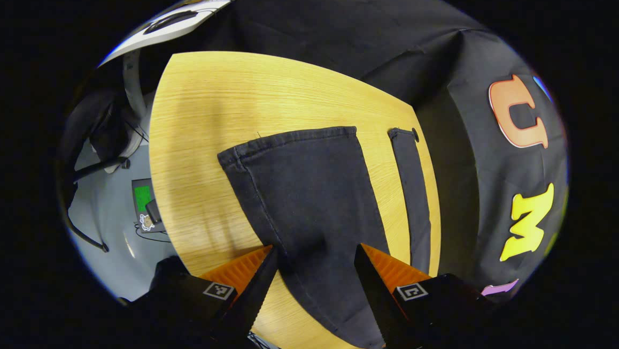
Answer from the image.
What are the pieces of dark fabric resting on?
A light wooden table

From where the camera sits, does the point at pixel (x=310, y=198) lie nearer than the point at (x=417, y=73)?
yes

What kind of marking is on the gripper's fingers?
Each finger has a small black-and-white square marker on it.

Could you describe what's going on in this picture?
A fisheye view from a gripper looks down at a table with dark fabric lying on it. Orange and black gripper fingers reach in from the bottom, and a black covering with large colorful letters is on the right. A grey floor with some equipment shows on the left.

